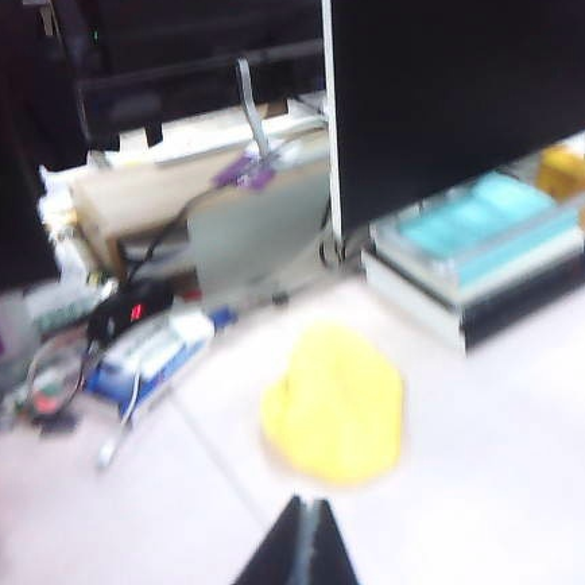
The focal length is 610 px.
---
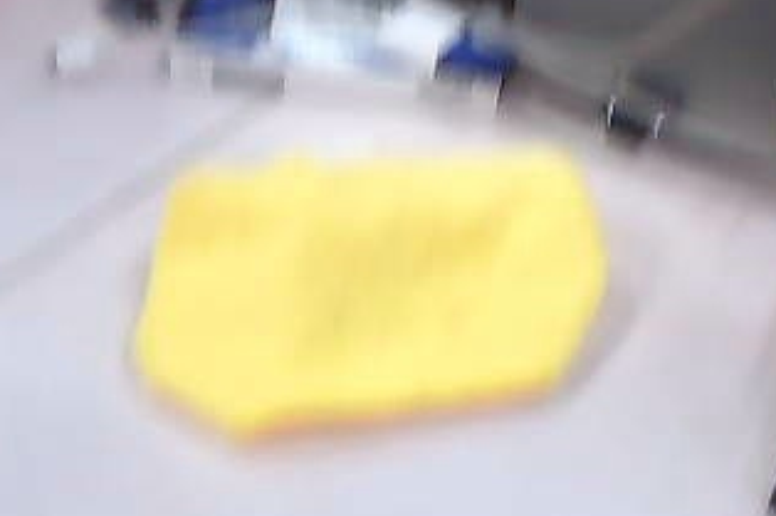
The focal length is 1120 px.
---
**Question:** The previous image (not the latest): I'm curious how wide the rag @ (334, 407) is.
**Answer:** Width-wise, the rag @ (334, 407) comes in at 6.2 inches.

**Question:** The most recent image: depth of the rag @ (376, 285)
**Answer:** The scene depth at the rag @ (376, 285) is 18.1 inches.

